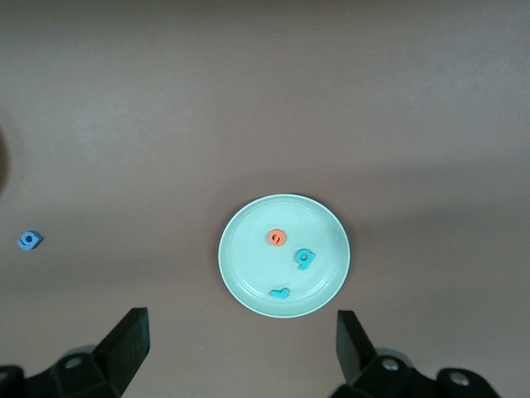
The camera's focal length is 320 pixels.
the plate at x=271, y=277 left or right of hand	Right.
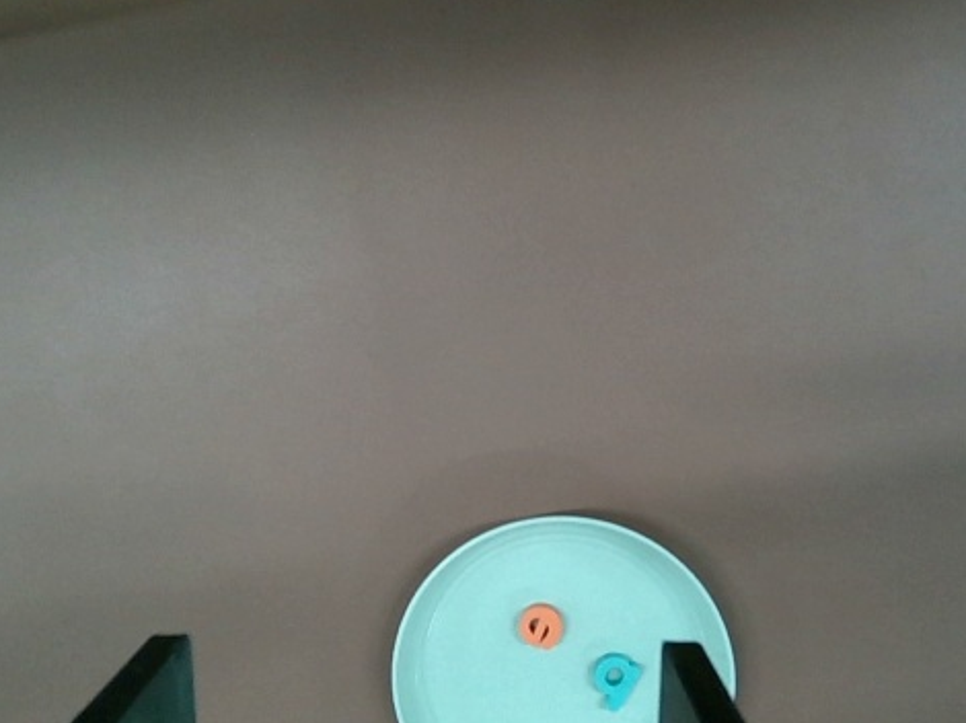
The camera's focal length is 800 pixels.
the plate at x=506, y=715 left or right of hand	Right.
